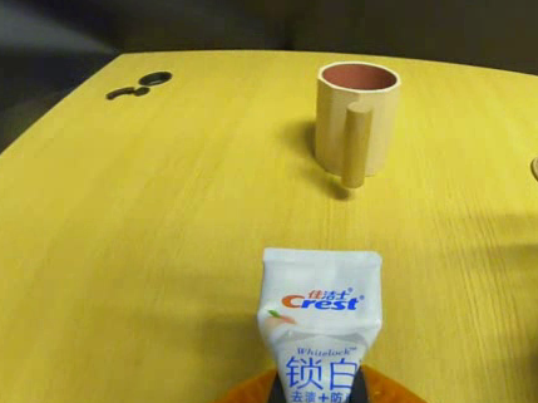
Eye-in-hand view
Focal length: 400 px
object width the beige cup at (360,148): 2.7 inches
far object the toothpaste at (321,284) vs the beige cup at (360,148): the beige cup
